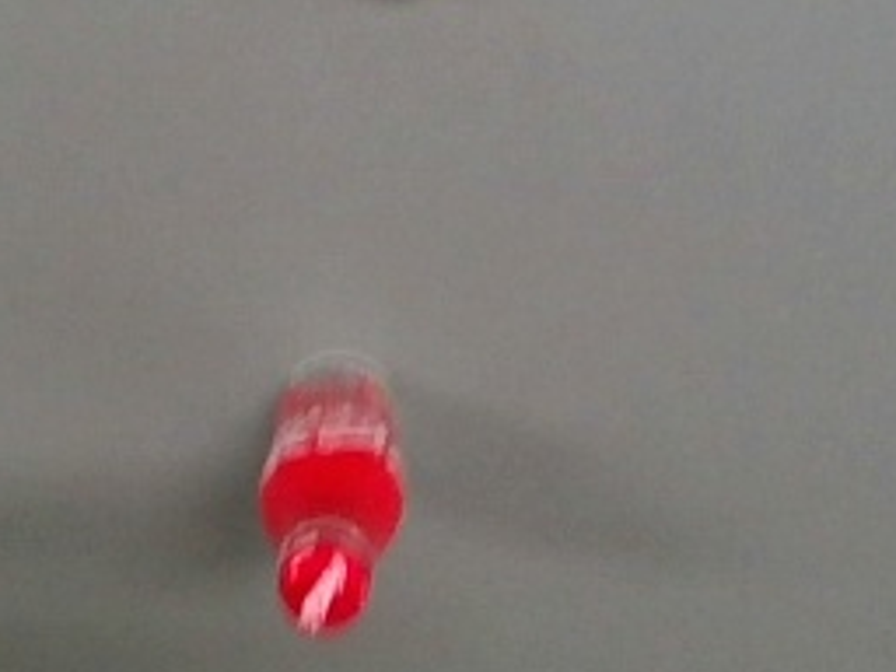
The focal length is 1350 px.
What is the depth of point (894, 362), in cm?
58.7
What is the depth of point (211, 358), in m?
0.586
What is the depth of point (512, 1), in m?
0.556
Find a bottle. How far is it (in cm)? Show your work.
Pixel: (330, 495)
Endpoints: (260, 495), (404, 495)
Size in pixels = 404 - 260 = 144 px
Physical size ~ 5.1 cm
Depth = focal length * physical size / size in pixels = 1350 * 5.1 / 144 = 47.8 cm
